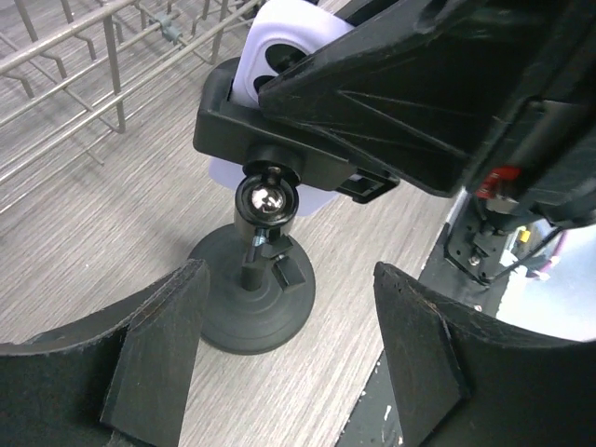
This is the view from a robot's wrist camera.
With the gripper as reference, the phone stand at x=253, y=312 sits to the left.
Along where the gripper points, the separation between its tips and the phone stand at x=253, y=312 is 5.5 cm.
